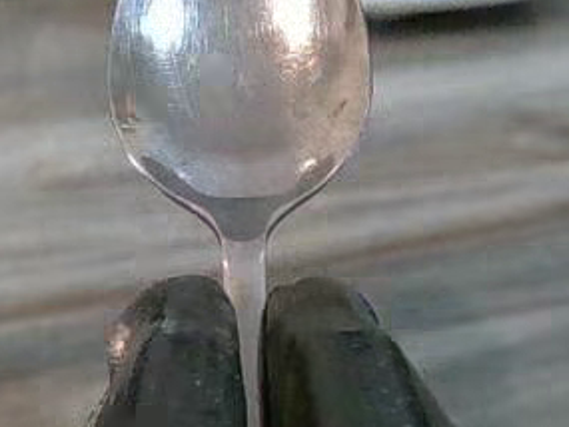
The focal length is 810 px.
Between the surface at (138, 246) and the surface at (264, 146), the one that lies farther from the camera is the surface at (138, 246).
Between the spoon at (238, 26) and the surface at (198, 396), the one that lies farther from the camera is the spoon at (238, 26).
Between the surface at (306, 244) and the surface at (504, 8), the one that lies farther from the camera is the surface at (504, 8).
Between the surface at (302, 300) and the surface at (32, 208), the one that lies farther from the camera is the surface at (32, 208).
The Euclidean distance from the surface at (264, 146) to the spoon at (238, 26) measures 1.9 centimetres.
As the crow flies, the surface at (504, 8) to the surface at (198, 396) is 37.2 centimetres.
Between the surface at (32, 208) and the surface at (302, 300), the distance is 18.1 centimetres.
